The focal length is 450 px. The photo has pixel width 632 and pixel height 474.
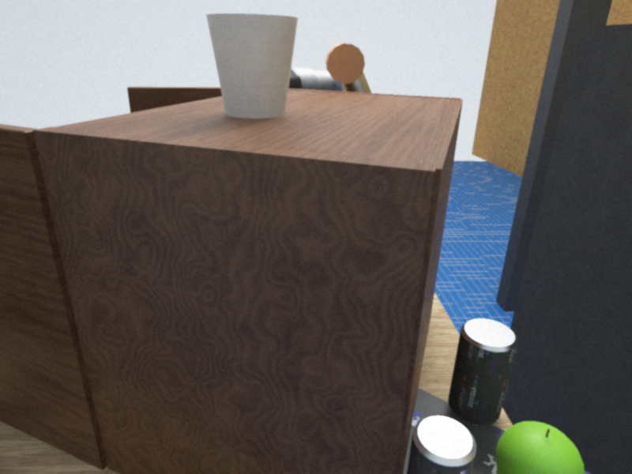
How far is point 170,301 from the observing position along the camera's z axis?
37.0 centimetres

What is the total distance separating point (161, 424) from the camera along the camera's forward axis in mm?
436

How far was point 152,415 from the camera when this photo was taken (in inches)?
17.14

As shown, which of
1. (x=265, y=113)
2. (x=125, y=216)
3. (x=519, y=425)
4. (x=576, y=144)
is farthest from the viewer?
(x=576, y=144)

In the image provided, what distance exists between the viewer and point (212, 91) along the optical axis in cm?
71.9

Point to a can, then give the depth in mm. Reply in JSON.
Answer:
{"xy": [482, 370], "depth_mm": 531}

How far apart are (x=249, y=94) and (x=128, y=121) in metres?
0.112

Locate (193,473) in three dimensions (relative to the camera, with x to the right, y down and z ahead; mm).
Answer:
(-123, 238, 448)

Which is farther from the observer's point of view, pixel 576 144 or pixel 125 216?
pixel 576 144

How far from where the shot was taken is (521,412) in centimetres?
123.0

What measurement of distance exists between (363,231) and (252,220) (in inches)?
3.14

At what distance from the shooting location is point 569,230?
1015 mm

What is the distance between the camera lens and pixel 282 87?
43.3cm

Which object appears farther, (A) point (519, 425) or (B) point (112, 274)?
(A) point (519, 425)

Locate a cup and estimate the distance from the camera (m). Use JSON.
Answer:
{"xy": [253, 62], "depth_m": 0.406}

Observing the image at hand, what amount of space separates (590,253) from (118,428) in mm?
938

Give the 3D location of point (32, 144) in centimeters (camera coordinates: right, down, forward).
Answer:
(-22.4, -7.4, 35.4)

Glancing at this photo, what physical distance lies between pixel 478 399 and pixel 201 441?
0.331 metres

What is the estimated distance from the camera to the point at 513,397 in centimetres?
127.3
